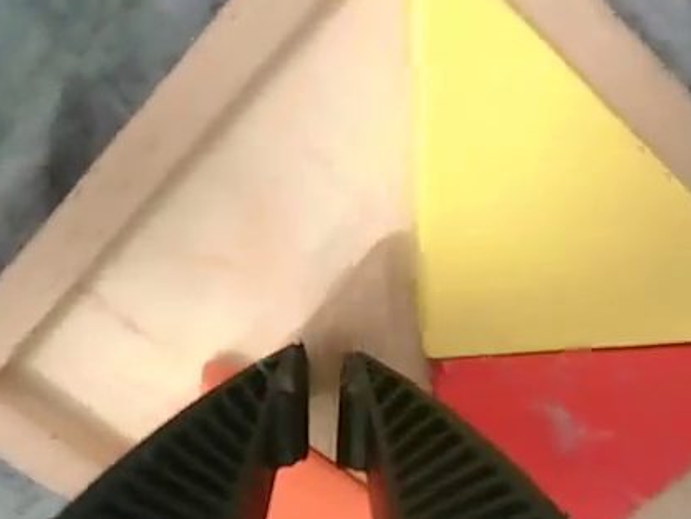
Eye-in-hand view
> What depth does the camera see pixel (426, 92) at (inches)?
Pixel (426, 92) sits about 4.5 inches away.
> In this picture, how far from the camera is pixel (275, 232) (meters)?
Somewhere near 0.127 meters.
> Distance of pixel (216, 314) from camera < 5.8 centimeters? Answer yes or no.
no
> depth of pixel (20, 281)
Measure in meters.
About 0.125 meters.
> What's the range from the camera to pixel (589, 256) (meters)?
Looks like 0.123 meters.
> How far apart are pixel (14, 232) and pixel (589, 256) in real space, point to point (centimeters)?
It's about 9.6 centimeters.
